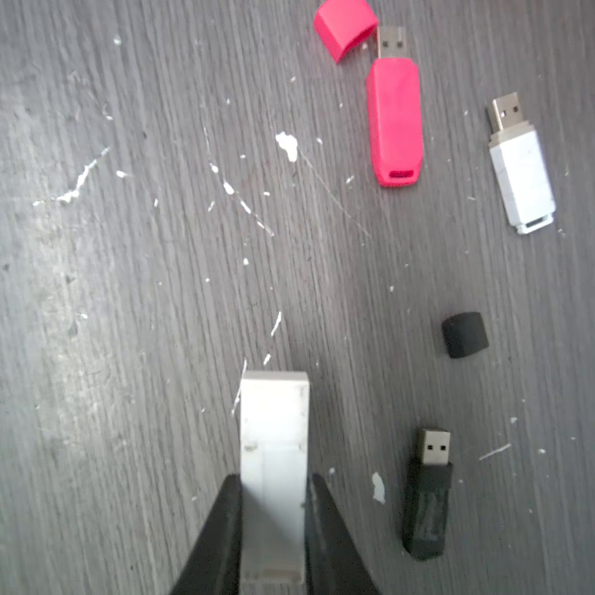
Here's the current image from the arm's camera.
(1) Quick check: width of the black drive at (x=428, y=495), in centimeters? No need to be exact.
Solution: about 2 centimeters
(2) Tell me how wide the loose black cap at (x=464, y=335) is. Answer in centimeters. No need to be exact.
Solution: about 2 centimeters
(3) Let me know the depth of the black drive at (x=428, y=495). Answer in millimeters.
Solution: about 134 millimeters
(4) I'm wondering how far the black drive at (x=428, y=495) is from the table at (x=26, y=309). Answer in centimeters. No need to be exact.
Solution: about 17 centimeters
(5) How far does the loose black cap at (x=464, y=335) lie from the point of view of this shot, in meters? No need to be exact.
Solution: about 0.14 meters
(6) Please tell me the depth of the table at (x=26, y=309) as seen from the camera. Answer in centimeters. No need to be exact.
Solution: about 12 centimeters
